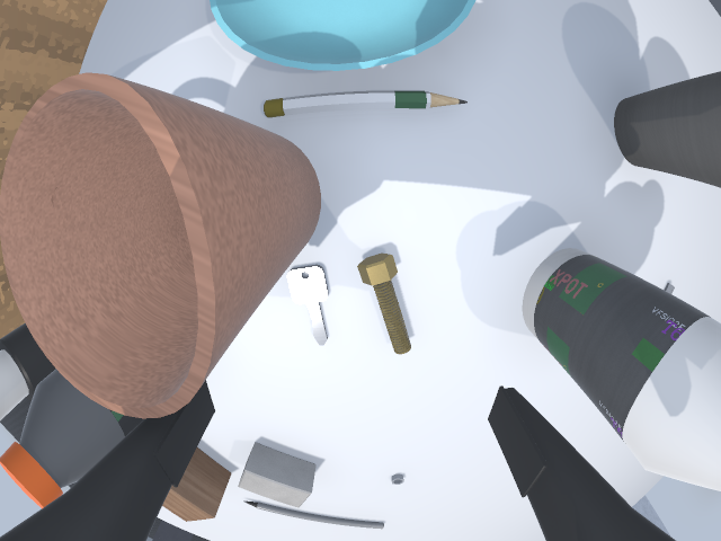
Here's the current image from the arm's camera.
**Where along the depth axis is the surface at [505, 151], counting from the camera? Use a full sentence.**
The photo places the surface at [505, 151] at a depth of 5.3 inches.

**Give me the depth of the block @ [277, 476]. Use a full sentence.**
The distance between the camera and the block @ [277, 476] comes out to 7.1 inches.

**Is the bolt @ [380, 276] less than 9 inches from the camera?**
Yes

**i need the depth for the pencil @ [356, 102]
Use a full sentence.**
The pencil @ [356, 102] has a depth from the camera of 4.8 inches.

